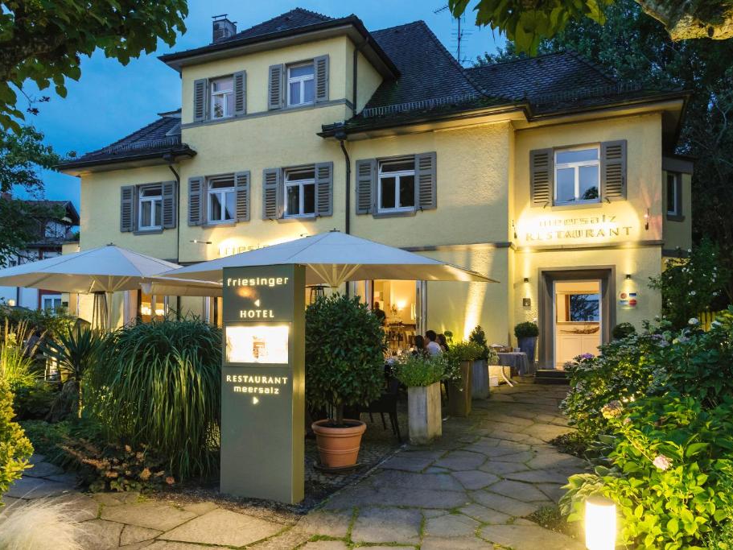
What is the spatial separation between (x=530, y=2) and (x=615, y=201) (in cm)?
1084

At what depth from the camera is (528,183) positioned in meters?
13.8

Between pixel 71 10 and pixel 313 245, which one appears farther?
pixel 313 245

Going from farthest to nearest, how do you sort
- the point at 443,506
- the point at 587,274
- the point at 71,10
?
the point at 587,274 > the point at 443,506 > the point at 71,10

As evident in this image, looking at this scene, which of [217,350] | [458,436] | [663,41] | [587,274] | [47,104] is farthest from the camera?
[663,41]

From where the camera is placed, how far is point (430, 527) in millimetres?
4467

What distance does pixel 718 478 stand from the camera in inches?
132

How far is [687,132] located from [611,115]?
7.44 metres

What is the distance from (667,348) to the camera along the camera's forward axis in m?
5.04

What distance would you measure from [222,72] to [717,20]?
1542 centimetres

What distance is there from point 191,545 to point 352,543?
1.08 metres

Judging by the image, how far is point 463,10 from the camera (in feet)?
11.2

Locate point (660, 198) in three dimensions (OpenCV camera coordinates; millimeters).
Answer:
(6033, -1571, 12733)

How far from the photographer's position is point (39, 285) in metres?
9.89

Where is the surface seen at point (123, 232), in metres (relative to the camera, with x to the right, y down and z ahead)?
(-6.96, -1.22, 17.56)

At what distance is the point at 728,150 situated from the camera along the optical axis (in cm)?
1823

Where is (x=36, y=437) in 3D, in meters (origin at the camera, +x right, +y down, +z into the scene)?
(-3.60, 1.77, 6.67)

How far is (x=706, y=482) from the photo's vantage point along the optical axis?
3499mm

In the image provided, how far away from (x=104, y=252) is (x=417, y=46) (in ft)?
37.3

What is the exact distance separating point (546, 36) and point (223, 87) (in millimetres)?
14677

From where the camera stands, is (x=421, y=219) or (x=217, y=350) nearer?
(x=217, y=350)

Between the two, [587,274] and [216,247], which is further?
[216,247]

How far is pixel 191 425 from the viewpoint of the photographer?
5516 millimetres
